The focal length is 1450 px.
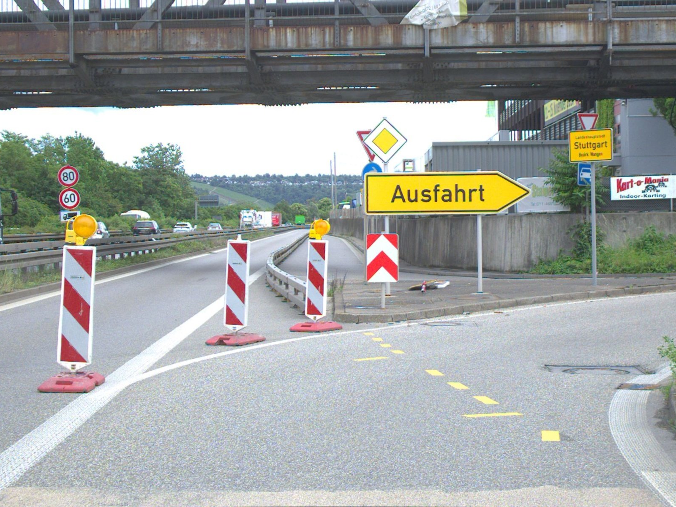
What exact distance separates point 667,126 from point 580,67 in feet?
114

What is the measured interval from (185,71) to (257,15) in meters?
5.63

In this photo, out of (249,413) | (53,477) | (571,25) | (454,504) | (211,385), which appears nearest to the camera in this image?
(454,504)

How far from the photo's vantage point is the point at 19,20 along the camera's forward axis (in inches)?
1829

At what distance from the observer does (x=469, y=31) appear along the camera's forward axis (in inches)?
1577

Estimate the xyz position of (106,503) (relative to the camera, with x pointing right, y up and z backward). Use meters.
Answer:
(-1.27, -1.36, -7.93)

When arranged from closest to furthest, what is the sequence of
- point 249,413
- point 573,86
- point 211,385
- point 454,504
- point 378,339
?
point 454,504 → point 249,413 → point 211,385 → point 378,339 → point 573,86

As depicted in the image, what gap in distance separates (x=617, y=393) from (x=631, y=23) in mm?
28194

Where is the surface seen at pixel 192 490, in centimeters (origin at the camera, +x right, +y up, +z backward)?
(-83, -135, -831)

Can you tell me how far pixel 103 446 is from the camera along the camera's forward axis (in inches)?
388

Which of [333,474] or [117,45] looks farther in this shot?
[117,45]

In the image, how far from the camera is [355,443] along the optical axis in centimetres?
1006

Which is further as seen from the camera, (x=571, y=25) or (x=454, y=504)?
(x=571, y=25)

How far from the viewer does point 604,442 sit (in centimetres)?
1033

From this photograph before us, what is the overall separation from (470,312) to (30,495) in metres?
15.6

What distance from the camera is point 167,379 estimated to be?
13.8 metres

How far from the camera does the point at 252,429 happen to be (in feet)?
35.0

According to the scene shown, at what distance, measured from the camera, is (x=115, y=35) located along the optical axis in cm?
4092

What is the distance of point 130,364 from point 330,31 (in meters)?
26.4

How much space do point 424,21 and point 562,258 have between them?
7.58 m

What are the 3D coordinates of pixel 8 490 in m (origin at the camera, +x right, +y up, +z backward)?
(-1.89, -1.35, -8.30)

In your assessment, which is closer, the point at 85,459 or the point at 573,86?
the point at 85,459

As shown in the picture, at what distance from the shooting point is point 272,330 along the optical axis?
20.2 m
